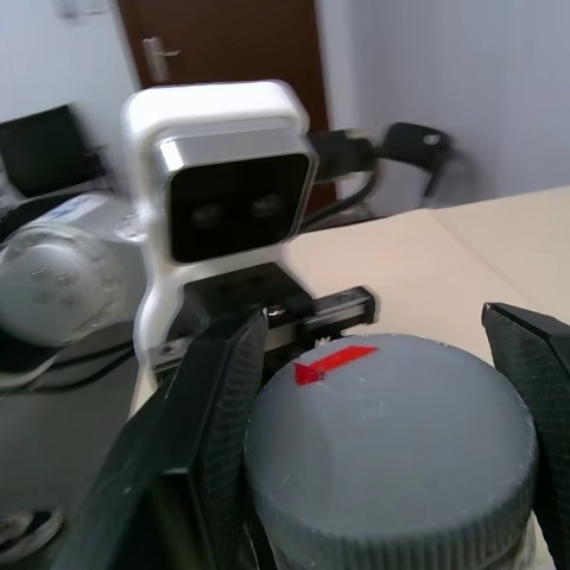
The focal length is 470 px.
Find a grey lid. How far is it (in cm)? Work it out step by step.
Location: (390, 438)
Edge pixels: (244, 451), (537, 451)
Apparent size = 537 - 244 = 293 px
Physical size: about 4.5 cm
Depth = focal length * physical size / apparent size = 470 * 4.5 / 293 = 7.2 cm
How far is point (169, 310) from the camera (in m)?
0.157
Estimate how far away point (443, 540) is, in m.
0.060
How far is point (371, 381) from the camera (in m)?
0.083
